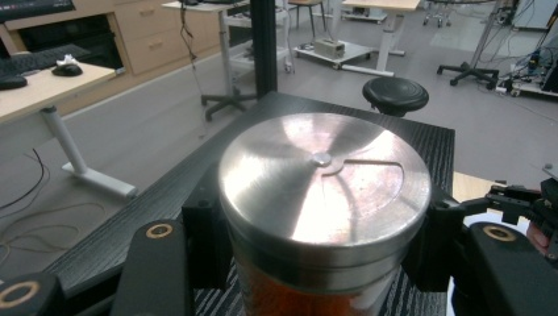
distant one of the black stool seen at (x=395, y=95), point (x=48, y=165):
point (x=48, y=165)
distant one of point (x=525, y=140), point (x=441, y=57):
point (x=441, y=57)
camera range to point (x=538, y=131):
1.90 m
measured depth of point (x=16, y=28):
1.77 m
farther from camera (point (x=509, y=26) vs point (x=528, y=162)):
point (x=509, y=26)
